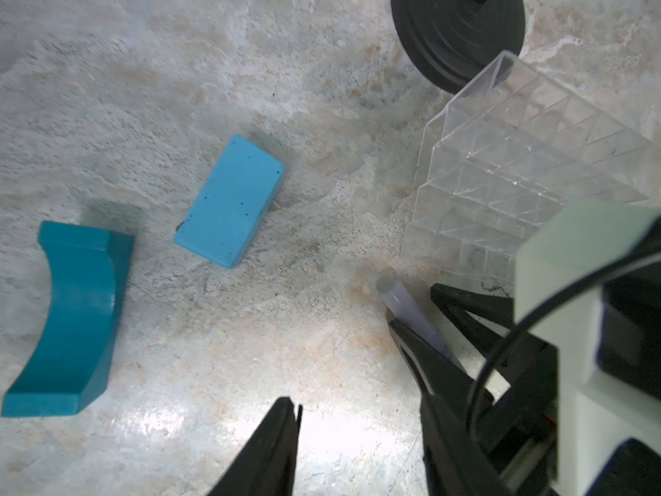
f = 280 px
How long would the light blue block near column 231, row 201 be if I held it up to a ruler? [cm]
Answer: Best guess, 5.7 cm.
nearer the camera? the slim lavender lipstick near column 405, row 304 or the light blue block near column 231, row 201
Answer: The closer one is the light blue block.
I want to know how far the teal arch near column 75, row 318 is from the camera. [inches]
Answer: That's 5.2 in.
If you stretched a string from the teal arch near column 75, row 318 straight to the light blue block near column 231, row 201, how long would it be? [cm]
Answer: It's about 8.9 cm.
